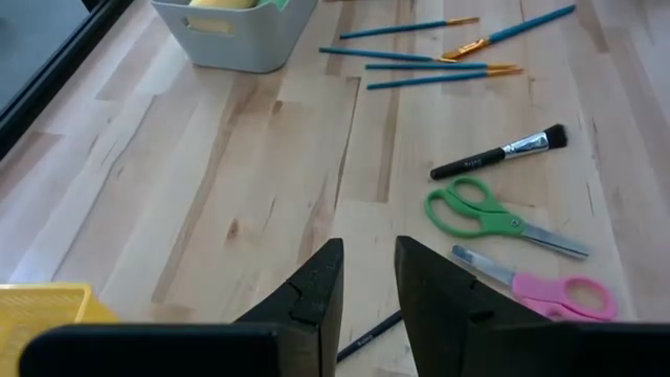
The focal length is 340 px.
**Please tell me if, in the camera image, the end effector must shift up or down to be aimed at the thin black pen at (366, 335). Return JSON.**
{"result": "down"}

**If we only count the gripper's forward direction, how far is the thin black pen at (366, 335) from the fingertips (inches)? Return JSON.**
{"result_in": 3.7}

